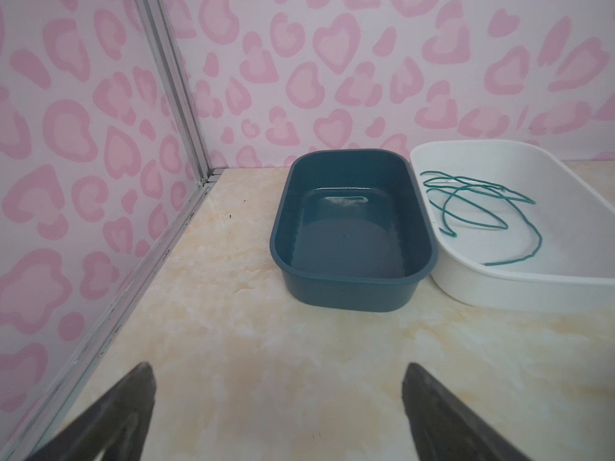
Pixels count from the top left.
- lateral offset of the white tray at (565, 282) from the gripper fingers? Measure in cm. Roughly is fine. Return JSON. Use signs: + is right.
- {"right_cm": 23}
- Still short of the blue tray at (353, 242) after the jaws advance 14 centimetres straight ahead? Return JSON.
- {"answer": true}
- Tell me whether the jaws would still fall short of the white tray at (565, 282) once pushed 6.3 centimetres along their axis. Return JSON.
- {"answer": true}
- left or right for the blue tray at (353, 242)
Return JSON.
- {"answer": "right"}
